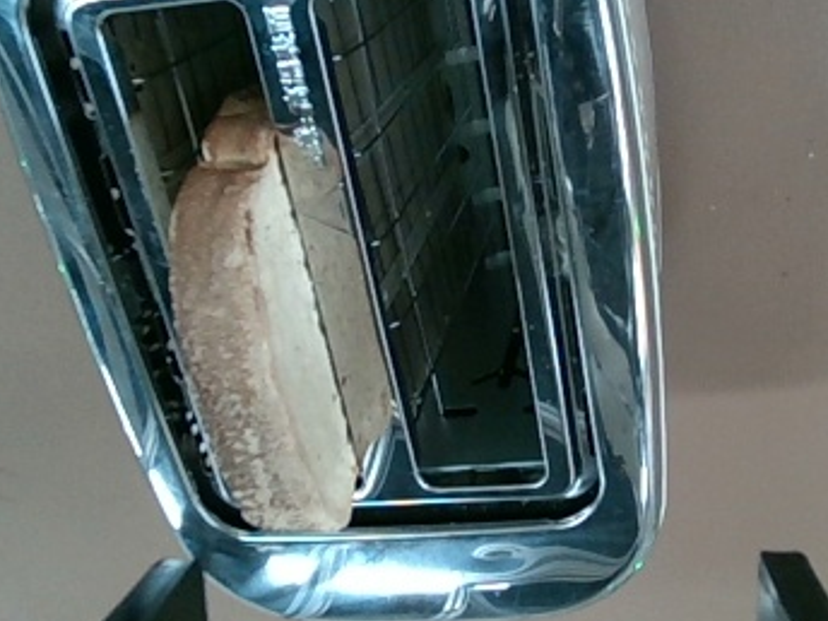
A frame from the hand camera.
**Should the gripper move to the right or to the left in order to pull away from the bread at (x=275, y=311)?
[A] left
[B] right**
B

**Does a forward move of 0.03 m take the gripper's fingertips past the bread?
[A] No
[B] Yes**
A

